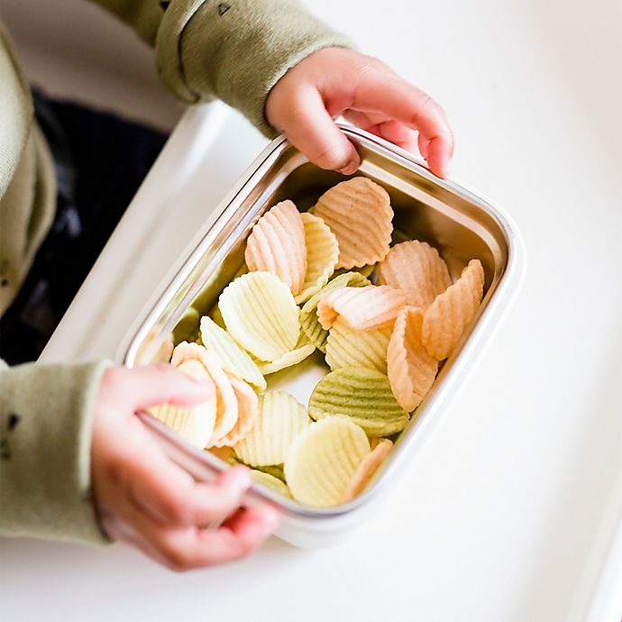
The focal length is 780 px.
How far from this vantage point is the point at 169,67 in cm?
56

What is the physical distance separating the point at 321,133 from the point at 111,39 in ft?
1.26

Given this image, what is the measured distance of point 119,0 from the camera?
1.90 ft

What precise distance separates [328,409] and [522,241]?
0.50 ft

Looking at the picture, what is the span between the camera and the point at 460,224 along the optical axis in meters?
0.49

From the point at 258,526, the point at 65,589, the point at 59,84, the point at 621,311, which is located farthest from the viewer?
the point at 59,84

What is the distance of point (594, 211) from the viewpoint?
0.56 m

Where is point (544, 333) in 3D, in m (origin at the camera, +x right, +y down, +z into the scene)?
(0.16, 0.01, 0.52)

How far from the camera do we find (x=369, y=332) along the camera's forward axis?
0.48 meters

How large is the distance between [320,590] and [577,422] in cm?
19

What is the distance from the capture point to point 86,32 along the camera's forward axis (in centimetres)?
77

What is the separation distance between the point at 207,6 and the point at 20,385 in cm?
29

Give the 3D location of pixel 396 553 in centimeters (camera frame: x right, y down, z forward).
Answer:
(5, 14, 46)

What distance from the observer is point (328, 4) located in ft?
2.07

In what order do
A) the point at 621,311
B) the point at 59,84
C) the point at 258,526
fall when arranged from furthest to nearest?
the point at 59,84 → the point at 621,311 → the point at 258,526

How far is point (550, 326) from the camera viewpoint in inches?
20.6

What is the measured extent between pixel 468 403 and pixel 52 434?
0.85 feet

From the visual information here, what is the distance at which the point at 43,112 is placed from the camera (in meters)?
0.75

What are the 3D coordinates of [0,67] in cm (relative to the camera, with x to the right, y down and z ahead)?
(-22, -17, 56)

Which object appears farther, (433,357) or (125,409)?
(433,357)

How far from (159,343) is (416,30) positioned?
0.35 meters

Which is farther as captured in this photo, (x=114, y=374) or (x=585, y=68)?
(x=585, y=68)

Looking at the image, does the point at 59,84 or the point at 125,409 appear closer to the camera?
the point at 125,409
